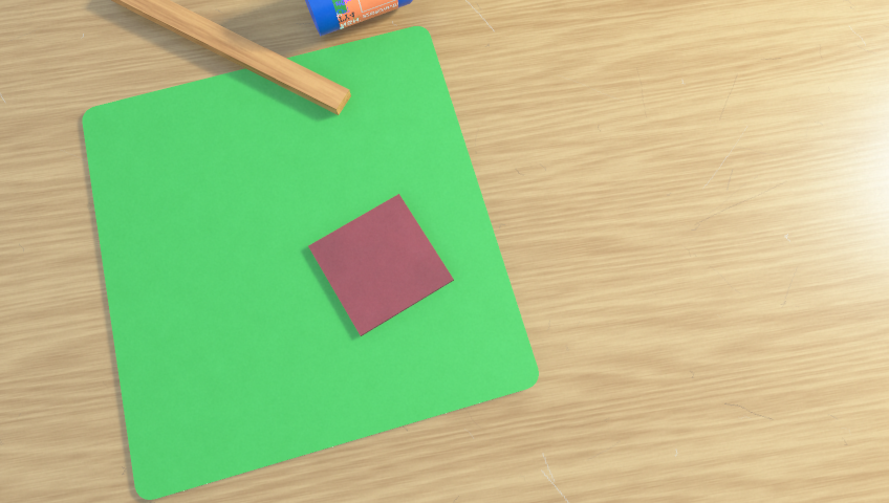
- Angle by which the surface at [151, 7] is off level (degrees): 1°
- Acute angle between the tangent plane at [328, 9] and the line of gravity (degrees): 30°
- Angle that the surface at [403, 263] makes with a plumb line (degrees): 90°
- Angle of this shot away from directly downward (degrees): 16°
